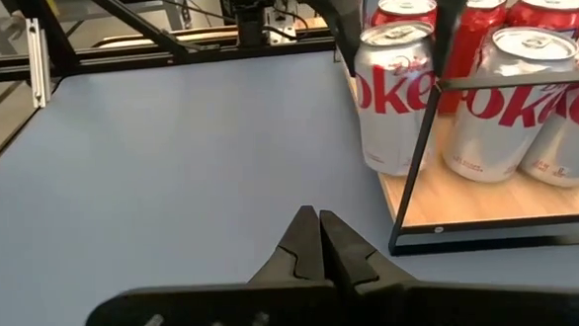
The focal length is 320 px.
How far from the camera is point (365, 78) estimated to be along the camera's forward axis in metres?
0.259

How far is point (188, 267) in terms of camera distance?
301mm

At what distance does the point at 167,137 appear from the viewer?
455mm

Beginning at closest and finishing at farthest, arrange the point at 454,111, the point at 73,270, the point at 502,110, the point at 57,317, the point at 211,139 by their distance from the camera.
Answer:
the point at 502,110
the point at 57,317
the point at 73,270
the point at 454,111
the point at 211,139

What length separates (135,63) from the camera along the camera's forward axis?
2.035ft

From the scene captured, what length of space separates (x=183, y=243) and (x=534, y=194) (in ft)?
1.098

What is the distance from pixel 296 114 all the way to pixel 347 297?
1.383 feet

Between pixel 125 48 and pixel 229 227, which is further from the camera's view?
pixel 125 48

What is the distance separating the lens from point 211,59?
624mm

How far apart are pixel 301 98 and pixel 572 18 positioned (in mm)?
323

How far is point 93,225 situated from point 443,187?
14.38 inches

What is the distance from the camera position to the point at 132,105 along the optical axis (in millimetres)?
528

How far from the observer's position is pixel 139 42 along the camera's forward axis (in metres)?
0.672

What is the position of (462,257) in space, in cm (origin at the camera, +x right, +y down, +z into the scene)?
(16.2, 8.8, 29.5)

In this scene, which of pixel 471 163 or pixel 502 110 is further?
pixel 471 163

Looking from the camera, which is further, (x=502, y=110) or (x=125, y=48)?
(x=125, y=48)

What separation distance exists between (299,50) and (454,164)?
41.3 cm

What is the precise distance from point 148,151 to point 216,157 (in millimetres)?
101

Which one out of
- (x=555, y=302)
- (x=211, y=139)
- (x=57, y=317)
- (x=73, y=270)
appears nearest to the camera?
(x=555, y=302)

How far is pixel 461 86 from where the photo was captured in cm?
17.8

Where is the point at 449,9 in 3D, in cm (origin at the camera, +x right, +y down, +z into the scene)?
(10.9, -10.5, 21.8)

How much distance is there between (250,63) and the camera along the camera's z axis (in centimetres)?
60.8

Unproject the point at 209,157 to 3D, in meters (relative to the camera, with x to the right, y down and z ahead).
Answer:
(-0.104, -0.007, 0.416)
